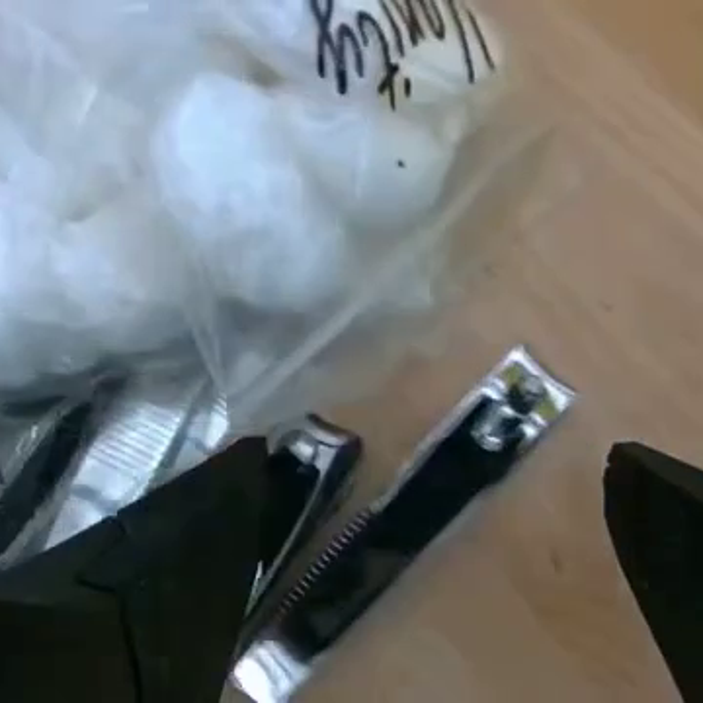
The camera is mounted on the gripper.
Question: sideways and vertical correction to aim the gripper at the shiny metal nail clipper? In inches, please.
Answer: 0.1in left / 0.5in down

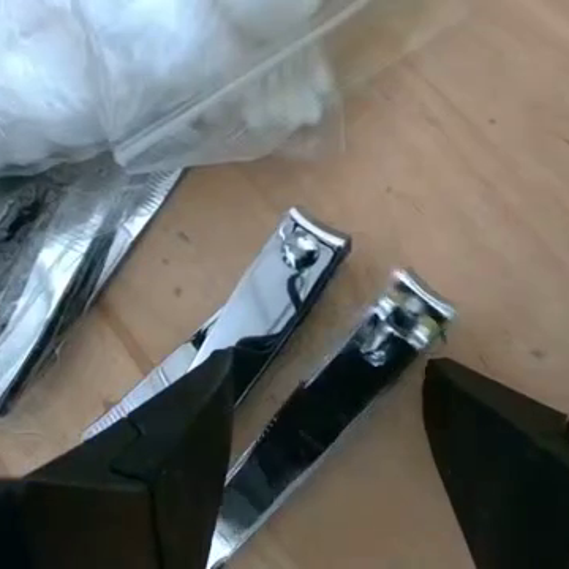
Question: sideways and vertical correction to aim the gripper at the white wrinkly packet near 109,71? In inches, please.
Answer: 1.7in left / 2.4in up

